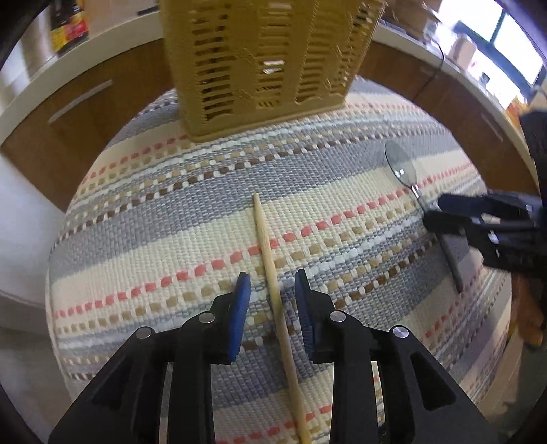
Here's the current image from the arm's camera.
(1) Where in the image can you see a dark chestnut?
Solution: I don't see any dark chestnut in this image.
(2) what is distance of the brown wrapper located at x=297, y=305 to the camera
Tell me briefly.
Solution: I don't see a brown wrapper.
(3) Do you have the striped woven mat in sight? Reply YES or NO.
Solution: YES
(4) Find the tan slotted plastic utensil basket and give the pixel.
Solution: x=267, y=61
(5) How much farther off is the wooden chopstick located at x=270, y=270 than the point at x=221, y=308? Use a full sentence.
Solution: The camera's distance to the wooden chopstick located at x=270, y=270 is greater than its distance to the point at x=221, y=308 by 4.8cm.
